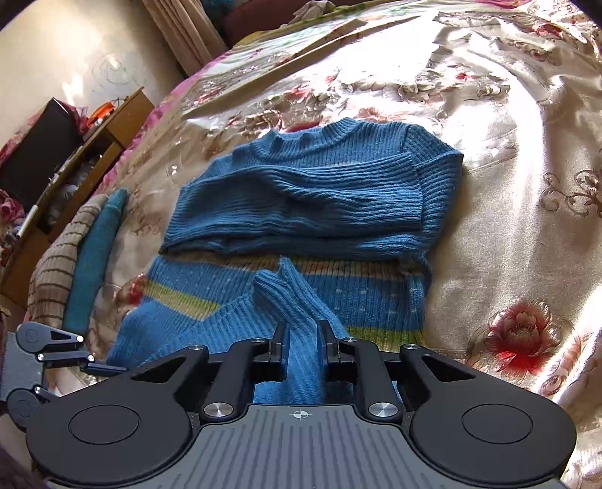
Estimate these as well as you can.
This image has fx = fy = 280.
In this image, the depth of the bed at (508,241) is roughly 16.4 cm.
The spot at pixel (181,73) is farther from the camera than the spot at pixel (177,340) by 172.2 cm.
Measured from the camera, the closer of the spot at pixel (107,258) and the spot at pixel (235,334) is the spot at pixel (235,334).
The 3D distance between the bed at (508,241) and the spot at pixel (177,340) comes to 27.4 cm.
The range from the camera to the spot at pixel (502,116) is 21.7 cm.
